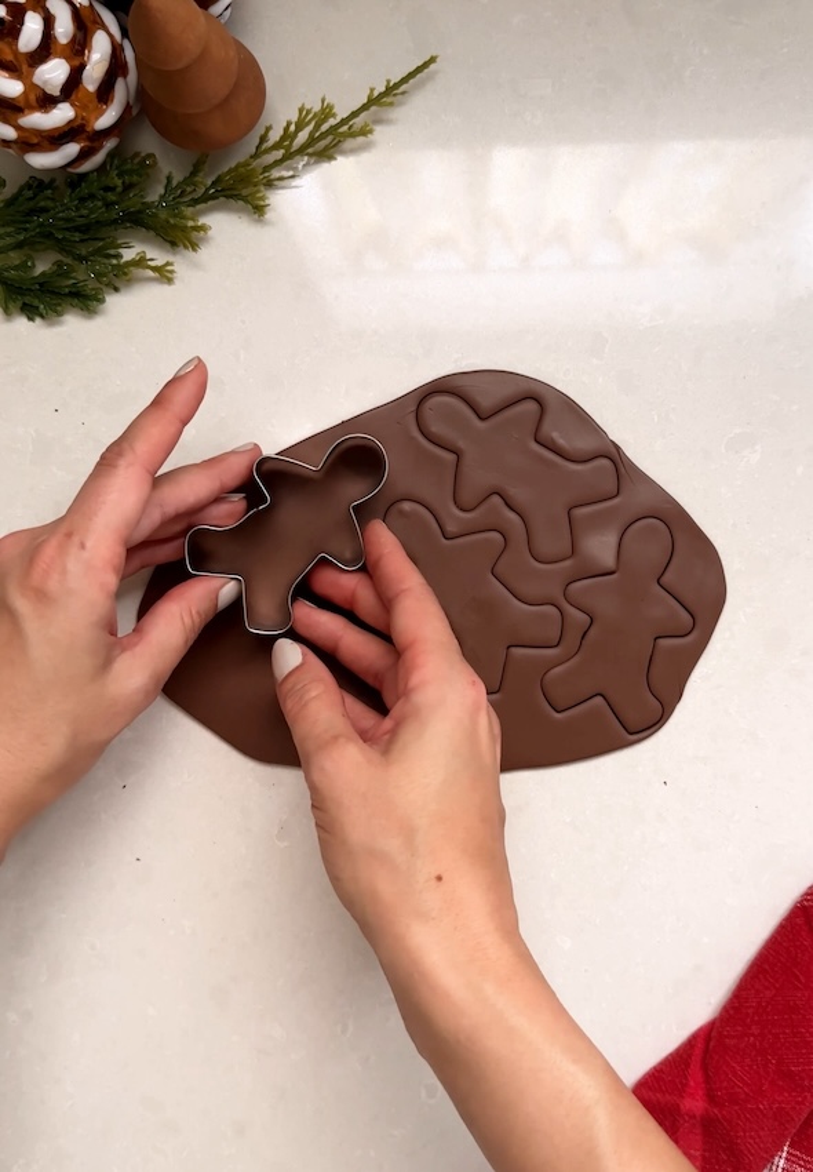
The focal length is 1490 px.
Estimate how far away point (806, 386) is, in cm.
62.5
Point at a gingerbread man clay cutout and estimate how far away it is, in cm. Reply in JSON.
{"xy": [616, 636], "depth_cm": 60.0}
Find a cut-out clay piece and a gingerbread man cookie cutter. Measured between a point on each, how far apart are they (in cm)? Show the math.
Cut-out clay piece: pixel (506, 574), depth ≈ 59.9 cm
Gingerbread man cookie cutter: pixel (292, 528), depth ≈ 58.4 cm
Difference across the image ≈ 8.7 cm
Depth difference = 59.9 - 58.4 = 1.5 cm
Distance = sqrt(difference across the image^2 + depth difference^2) = sqrt(8.7^2 + 1.5^2) = 8.8 cm
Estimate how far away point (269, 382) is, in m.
0.618
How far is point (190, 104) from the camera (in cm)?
57.5
